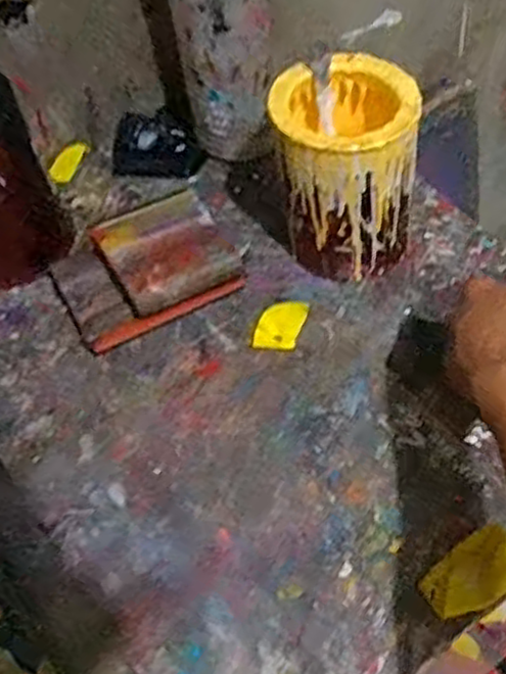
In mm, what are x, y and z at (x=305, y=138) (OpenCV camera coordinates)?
(41, -140, 540)

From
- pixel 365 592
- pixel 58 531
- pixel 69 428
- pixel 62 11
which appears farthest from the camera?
pixel 62 11

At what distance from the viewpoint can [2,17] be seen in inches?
25.31

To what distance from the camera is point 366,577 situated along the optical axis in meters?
0.47

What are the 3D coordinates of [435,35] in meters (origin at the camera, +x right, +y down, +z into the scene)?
(0.218, -0.349, 0.862)

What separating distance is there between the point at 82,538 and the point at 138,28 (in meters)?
0.45

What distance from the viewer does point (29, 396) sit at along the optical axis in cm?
58.4

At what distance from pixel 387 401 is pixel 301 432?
0.229ft

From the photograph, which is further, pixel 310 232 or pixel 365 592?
pixel 310 232

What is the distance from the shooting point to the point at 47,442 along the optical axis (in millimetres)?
558

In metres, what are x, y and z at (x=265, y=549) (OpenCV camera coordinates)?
(0.010, 0.146, 0.490)

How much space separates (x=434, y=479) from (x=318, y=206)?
225mm

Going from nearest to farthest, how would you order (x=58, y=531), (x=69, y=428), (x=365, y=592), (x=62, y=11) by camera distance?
(x=365, y=592) < (x=58, y=531) < (x=69, y=428) < (x=62, y=11)

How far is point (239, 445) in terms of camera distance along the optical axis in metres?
0.54

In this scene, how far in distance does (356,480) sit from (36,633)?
0.22 m

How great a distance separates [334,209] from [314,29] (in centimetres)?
30.9

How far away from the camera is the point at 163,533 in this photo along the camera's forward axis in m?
0.51

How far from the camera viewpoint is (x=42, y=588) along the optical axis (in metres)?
0.48

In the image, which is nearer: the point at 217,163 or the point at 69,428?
the point at 69,428

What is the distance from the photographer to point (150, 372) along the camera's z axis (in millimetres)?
586

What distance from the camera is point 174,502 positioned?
0.52m

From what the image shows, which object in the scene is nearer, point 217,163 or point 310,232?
point 310,232

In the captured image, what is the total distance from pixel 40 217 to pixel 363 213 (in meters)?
0.29
